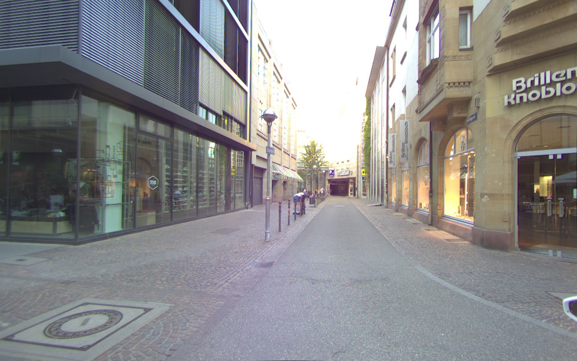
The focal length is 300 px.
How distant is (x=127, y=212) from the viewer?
36.9 ft

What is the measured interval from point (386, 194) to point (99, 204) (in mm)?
19398

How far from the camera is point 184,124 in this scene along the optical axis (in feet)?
40.2

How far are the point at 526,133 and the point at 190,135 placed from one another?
12737 mm

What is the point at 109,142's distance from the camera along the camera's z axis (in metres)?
8.78

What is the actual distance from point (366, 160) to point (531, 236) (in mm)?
28303

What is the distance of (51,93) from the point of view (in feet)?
27.1

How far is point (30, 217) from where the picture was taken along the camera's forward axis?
8780 millimetres

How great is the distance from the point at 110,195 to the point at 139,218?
162 cm

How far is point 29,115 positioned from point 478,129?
42.6 feet

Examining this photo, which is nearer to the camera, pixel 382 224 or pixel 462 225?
pixel 462 225

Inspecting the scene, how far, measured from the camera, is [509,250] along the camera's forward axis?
6.82 metres

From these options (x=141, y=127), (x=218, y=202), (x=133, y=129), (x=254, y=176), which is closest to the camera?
(x=133, y=129)

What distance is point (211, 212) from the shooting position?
48.1 ft

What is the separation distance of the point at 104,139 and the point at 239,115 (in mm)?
10461

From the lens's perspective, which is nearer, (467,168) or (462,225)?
(462,225)

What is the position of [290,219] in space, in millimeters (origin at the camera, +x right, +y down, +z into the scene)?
(-31, 1624, 13766)

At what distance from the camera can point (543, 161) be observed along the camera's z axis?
20351 mm

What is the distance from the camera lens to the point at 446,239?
27.0ft

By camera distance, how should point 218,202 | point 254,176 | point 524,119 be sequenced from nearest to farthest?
point 524,119 < point 218,202 < point 254,176

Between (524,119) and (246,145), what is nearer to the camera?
(524,119)

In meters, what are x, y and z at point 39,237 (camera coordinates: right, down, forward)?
(-6.27, 1.31, 7.39)

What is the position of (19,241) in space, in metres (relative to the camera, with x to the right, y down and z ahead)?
(-6.68, 1.39, 7.28)
